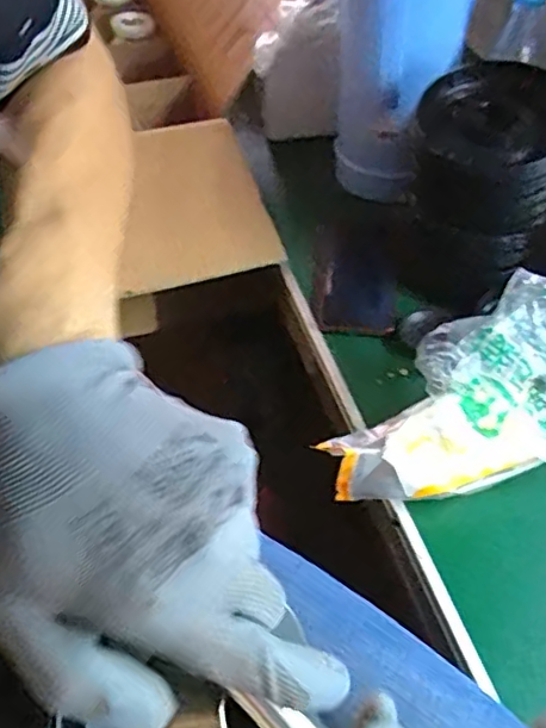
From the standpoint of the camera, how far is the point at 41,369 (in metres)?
0.242

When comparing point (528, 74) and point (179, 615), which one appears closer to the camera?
point (179, 615)

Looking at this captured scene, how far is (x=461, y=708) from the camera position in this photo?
0.351m

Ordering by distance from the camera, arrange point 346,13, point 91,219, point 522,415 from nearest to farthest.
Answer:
point 91,219
point 522,415
point 346,13

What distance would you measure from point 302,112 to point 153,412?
690 millimetres

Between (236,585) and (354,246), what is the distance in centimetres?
68.1

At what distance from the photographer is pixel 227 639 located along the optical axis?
0.221 meters

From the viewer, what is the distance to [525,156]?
57.6 centimetres

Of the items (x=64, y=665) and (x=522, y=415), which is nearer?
(x=64, y=665)

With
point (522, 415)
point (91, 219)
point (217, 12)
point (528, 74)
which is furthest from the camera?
point (217, 12)

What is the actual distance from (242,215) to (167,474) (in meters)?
0.557

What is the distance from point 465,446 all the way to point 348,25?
457mm

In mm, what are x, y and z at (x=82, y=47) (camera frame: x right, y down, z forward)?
(-93, -156, 352)

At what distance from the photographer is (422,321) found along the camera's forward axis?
0.632 meters

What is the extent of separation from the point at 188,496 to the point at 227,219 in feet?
1.848

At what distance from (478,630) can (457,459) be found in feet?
0.418

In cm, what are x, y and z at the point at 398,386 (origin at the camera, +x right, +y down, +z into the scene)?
(11.9, 2.2, 63.1)

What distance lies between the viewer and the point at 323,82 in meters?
0.789

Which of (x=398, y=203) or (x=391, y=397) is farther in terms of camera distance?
(x=398, y=203)

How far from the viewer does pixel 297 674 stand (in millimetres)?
237

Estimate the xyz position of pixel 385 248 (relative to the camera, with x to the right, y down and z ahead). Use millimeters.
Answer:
(136, -137, 813)

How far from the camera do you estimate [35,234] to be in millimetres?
286

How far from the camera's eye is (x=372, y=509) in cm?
68.8
